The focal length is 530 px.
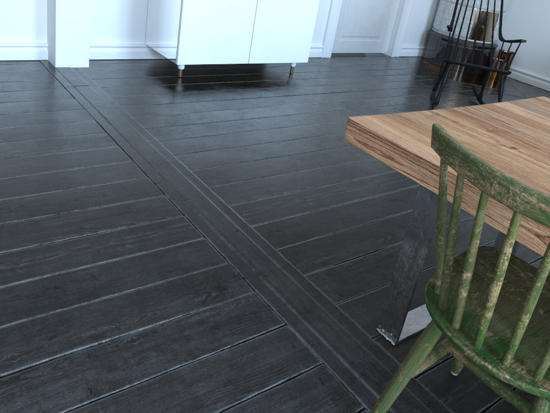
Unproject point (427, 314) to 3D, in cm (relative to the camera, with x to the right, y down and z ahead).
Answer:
(52, 36, 184)

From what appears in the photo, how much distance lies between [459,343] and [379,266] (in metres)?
1.00

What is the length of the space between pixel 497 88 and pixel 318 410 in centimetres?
459

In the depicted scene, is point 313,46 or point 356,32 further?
point 356,32

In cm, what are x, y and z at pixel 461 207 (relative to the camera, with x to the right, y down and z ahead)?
(39, 0, 111)

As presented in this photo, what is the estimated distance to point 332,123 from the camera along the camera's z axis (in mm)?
3429

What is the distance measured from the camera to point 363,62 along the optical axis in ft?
17.1

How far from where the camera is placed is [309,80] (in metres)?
4.26

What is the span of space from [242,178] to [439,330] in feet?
4.80

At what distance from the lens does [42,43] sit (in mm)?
3540

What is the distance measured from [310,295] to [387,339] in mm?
291

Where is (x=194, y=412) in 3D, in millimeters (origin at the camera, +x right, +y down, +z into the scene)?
(-199, 504, 1379)

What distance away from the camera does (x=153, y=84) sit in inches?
139

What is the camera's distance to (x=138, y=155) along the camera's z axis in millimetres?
2554

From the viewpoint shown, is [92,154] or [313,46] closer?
[92,154]

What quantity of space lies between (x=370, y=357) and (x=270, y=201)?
93 centimetres

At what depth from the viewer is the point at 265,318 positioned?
171cm

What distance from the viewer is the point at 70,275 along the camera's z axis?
173 cm

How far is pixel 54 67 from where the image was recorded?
11.5 feet

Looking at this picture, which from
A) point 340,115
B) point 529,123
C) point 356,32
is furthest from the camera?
point 356,32

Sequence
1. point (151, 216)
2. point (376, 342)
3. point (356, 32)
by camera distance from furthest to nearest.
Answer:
point (356, 32)
point (151, 216)
point (376, 342)

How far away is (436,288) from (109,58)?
3.36 m

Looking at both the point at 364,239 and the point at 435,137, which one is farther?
the point at 364,239
